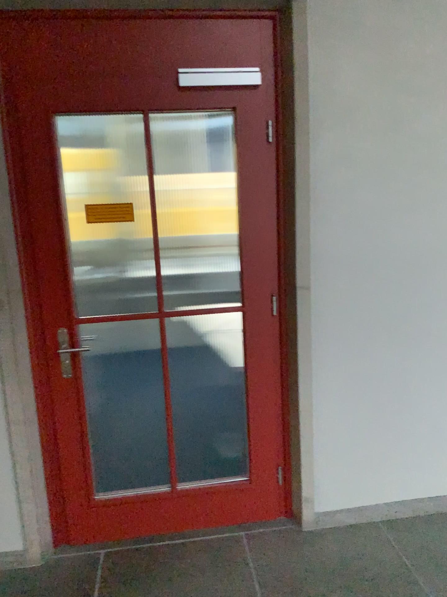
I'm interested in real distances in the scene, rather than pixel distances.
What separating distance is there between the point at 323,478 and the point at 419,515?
20.5 inches

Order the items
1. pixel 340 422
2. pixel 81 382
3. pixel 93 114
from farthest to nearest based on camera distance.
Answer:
pixel 340 422
pixel 81 382
pixel 93 114

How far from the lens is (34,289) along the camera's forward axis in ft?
7.06

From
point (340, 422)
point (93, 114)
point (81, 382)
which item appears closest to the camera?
point (93, 114)

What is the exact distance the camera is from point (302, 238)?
7.13 feet

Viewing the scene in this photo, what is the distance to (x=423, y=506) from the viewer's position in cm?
250

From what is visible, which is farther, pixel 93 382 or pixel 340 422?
pixel 340 422

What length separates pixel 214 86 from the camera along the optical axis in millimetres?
2109

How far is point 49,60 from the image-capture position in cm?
201

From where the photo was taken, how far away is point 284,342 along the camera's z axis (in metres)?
2.33

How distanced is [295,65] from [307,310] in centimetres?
104

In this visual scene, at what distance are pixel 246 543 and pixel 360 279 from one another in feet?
4.42

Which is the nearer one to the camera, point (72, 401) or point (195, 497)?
point (72, 401)

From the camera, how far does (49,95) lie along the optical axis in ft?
6.64

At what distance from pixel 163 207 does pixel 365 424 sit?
1420mm

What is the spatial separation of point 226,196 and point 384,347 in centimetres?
104

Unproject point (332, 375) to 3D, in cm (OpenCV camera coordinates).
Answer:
(53, 40, 235)

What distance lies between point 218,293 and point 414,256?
92 centimetres

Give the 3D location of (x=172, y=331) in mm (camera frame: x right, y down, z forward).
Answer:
(-229, 179, 2258)

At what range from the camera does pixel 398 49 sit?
2.12m

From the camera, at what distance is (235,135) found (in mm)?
2150

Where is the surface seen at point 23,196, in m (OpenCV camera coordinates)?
(-0.83, -0.40, 2.07)
